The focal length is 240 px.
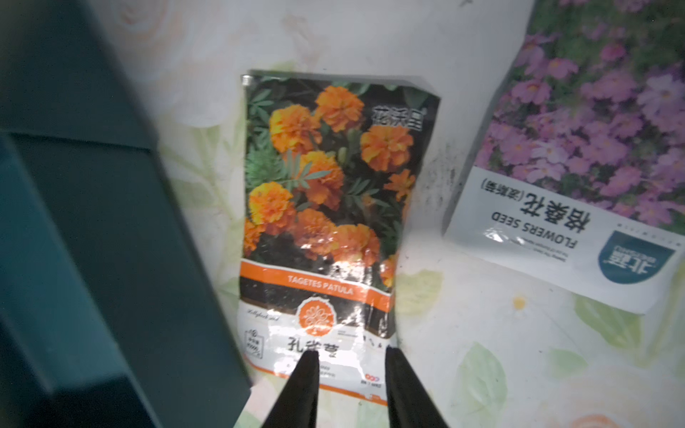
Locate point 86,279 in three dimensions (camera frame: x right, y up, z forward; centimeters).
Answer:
(-11.0, -2.3, 10.2)

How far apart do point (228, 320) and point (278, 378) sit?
5.5 cm

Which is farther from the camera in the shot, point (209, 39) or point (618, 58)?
point (209, 39)

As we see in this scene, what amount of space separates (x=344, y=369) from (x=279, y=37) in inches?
7.56

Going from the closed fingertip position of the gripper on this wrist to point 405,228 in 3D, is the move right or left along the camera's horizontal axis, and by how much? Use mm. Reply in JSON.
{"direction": "right", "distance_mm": 36}

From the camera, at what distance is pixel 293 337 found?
0.16 meters

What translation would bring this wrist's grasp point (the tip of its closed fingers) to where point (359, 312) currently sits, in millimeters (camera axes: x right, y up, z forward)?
(8, -3, 54)

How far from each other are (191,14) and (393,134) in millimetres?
132

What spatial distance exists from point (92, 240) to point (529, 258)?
0.710ft

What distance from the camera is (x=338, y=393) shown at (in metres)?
0.17

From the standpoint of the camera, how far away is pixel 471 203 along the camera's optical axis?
133 millimetres

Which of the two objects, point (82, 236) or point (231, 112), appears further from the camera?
point (231, 112)

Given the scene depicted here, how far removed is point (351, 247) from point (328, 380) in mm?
91

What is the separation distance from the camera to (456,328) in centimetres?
15.2

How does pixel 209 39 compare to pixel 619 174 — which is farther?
pixel 209 39

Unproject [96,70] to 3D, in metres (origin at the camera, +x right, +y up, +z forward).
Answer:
(-0.135, 0.076, 0.130)

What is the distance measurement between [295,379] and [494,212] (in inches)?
4.79

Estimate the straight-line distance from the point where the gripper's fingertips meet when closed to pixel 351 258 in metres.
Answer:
0.06

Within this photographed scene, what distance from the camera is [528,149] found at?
121 millimetres

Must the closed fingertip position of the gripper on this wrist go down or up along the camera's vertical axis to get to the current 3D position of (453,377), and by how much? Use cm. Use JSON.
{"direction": "down", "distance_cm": 4.5}

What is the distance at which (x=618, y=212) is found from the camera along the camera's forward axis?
0.385 feet

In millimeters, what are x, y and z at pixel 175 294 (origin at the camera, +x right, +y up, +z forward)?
(-100, -40, 141)

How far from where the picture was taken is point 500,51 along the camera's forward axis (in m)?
0.12

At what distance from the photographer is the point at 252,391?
0.18 meters

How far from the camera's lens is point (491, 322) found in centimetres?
14.8
